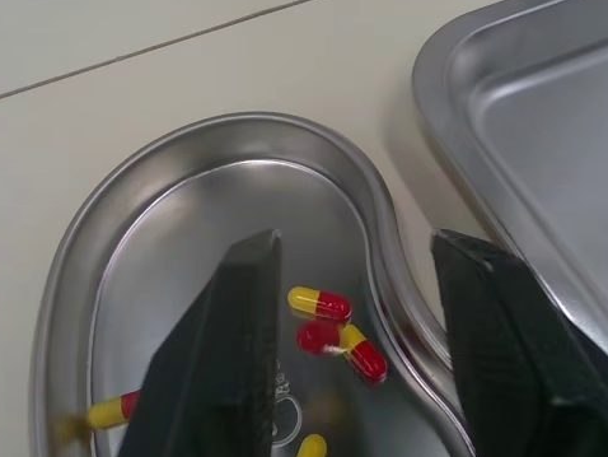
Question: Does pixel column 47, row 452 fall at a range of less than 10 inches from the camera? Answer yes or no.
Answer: Yes

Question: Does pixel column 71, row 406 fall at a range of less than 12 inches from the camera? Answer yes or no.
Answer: Yes

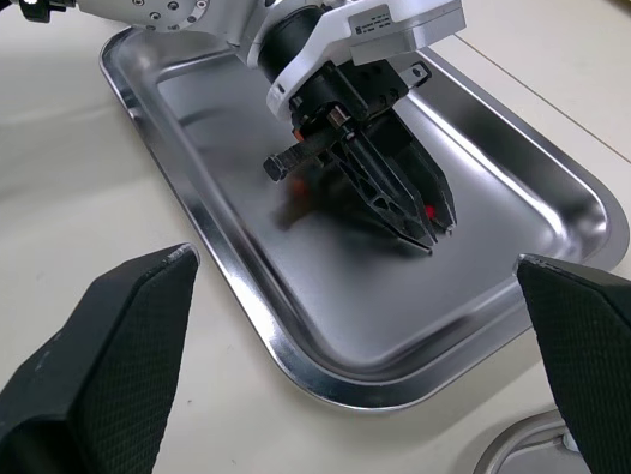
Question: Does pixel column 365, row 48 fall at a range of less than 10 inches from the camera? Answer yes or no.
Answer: Yes

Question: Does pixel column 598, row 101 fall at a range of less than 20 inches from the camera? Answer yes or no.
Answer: Yes

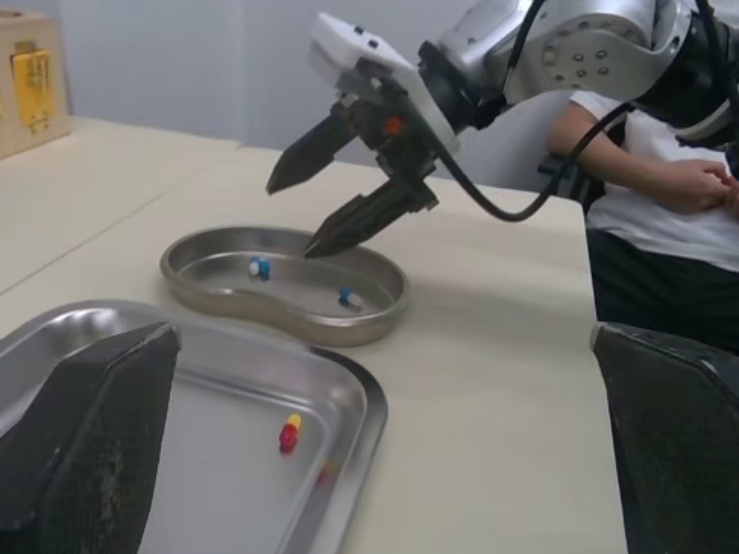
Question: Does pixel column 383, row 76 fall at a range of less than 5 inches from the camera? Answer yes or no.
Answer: No

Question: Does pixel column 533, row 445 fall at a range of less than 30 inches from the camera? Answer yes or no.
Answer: Yes

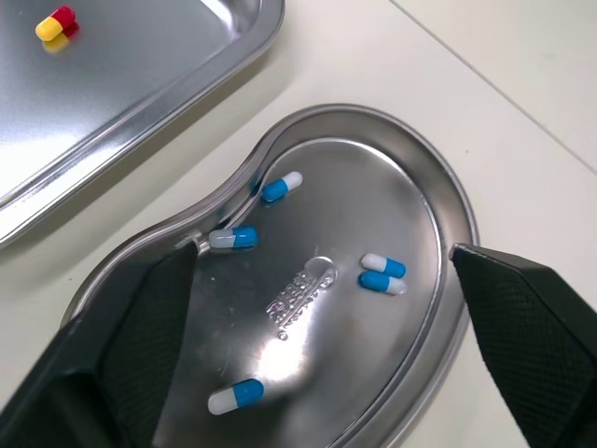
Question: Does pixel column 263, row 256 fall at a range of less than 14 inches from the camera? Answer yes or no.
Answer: Yes

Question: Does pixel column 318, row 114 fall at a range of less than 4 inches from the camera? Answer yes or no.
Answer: No

